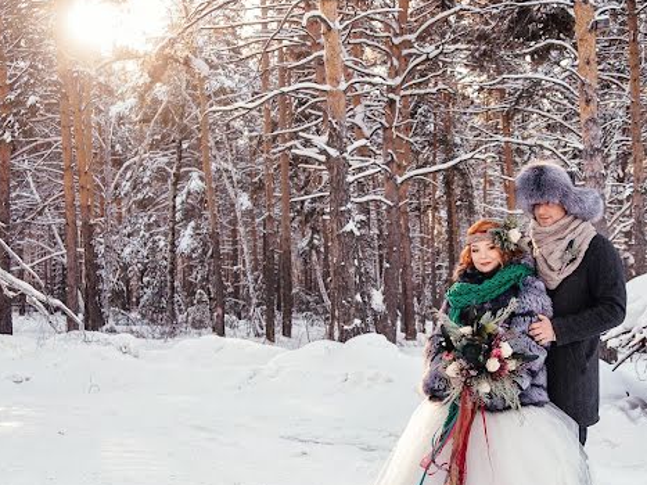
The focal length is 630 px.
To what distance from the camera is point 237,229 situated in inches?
1187

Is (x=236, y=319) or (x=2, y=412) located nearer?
(x=2, y=412)

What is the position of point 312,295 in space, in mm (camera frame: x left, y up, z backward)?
(445, -2652, -30613)

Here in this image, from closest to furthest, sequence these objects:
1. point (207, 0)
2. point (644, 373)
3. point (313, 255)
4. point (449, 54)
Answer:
point (644, 373) < point (207, 0) < point (449, 54) < point (313, 255)

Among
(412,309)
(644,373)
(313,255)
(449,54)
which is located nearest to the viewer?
(644,373)

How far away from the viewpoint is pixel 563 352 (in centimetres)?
329

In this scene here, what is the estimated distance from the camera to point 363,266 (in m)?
12.9

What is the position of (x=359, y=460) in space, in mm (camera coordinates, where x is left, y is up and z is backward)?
(-367, -2178, -6059)

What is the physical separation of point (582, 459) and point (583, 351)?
1.91ft

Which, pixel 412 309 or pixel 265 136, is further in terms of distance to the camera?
pixel 412 309

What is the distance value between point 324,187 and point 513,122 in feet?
20.8

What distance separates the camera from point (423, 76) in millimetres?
16116

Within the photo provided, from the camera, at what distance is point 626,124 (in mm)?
19791

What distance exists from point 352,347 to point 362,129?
6.47 metres

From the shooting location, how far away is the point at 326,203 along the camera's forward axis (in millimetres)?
19242

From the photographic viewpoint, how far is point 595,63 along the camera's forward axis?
10229 millimetres

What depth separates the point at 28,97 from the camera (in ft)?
59.8

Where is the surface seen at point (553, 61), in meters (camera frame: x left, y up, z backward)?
(-5.49, 4.27, -14.75)

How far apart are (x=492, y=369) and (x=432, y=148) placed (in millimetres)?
17549

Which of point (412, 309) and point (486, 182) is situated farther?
point (486, 182)

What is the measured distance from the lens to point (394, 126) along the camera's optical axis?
16242mm

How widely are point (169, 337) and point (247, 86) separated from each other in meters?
9.87

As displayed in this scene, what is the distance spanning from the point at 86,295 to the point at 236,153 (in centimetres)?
1529
